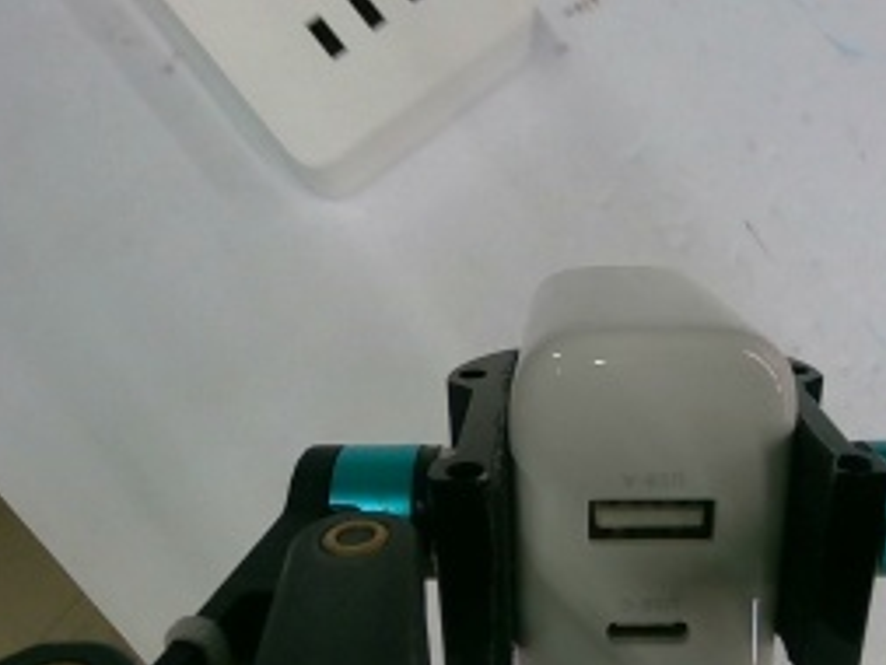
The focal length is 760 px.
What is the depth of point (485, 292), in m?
0.24
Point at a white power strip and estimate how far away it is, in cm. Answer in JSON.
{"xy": [355, 71], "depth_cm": 21.3}
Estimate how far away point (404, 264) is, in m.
0.24
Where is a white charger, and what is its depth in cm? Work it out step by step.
Location: (653, 390)
Edges: (515, 498), (783, 522)
Size in the image = sqrt((783 - 515)^2 + (522 - 498)^2) = 269 px
True size: about 3.2 cm
Depth = focal length * true size / size in the image = 760 * 3.2 / 269 = 9.0 cm
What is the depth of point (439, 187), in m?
0.24
